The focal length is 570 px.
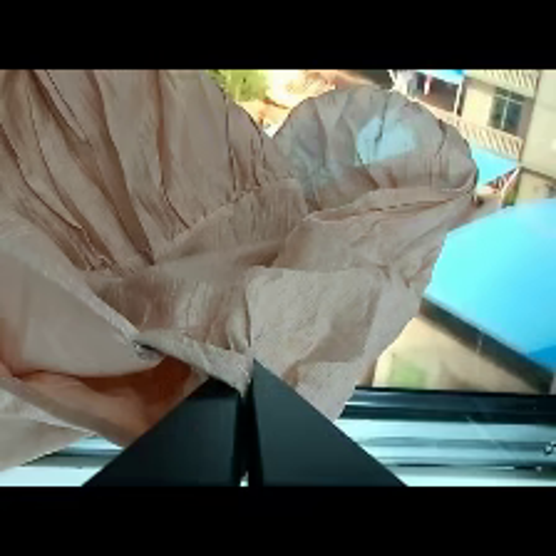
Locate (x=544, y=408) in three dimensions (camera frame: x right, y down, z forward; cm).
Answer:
(25.5, 8.4, 48.0)

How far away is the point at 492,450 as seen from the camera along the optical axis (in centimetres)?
48.7

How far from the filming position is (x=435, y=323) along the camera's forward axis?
472 millimetres

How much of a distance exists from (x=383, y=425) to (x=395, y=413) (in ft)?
0.048

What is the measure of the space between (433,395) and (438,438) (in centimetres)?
3.8

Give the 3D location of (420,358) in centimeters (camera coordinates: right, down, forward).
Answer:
(14.7, 4.2, 46.7)

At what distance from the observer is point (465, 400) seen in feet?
1.564

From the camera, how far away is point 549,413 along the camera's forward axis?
48.0cm

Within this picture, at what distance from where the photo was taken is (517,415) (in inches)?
18.95

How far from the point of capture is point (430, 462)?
485 mm

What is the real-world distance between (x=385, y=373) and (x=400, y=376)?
0.013 metres

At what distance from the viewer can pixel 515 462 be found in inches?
19.28

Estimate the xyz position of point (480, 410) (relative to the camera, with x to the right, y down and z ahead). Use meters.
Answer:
(0.201, 0.086, 0.479)

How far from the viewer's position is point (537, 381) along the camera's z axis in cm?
47.4

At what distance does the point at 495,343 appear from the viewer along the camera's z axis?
1.536ft
